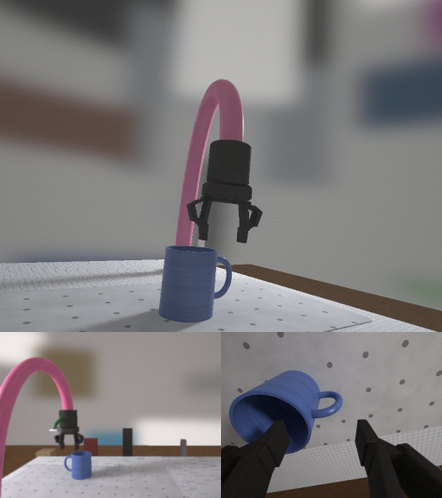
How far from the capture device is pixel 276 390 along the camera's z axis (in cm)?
10.1

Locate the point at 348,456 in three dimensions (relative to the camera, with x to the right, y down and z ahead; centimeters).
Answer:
(4.3, 10.7, 28.5)

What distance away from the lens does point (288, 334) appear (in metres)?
0.15

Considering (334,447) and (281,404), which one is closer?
(281,404)

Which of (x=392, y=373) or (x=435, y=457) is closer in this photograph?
(x=392, y=373)

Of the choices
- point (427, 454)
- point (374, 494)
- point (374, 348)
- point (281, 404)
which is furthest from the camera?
point (427, 454)

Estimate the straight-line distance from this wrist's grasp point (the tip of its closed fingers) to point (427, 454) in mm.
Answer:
316

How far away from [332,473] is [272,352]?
326 mm

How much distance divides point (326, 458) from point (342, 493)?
2285 mm

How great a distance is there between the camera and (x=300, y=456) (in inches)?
11.41

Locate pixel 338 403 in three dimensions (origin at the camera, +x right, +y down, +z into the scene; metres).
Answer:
(0.008, -0.013, 0.127)

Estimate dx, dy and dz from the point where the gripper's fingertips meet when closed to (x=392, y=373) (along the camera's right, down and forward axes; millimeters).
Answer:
(105, -80, 75)

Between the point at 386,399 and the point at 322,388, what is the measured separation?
11.6cm

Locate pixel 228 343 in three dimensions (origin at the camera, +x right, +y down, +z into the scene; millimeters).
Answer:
(-147, -101, 156)

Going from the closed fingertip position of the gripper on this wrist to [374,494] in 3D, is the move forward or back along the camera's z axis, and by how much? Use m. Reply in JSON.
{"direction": "back", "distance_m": 0.041}

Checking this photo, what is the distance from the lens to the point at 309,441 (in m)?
0.26

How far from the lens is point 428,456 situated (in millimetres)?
280

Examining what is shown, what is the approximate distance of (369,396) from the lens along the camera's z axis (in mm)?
195

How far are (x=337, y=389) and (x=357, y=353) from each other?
0.197ft

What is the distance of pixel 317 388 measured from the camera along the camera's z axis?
0.18 meters

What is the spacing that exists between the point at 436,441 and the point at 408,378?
0.18 m

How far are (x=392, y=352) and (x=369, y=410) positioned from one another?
97mm

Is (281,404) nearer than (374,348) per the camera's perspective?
No

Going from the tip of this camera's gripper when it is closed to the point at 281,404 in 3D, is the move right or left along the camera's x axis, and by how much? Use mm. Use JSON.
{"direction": "left", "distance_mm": 83}

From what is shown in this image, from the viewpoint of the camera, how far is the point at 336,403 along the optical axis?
127mm

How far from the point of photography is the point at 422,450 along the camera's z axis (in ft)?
0.88

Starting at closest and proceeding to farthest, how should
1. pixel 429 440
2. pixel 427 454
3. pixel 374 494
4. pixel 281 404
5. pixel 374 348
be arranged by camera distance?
1. pixel 374 494
2. pixel 374 348
3. pixel 281 404
4. pixel 429 440
5. pixel 427 454
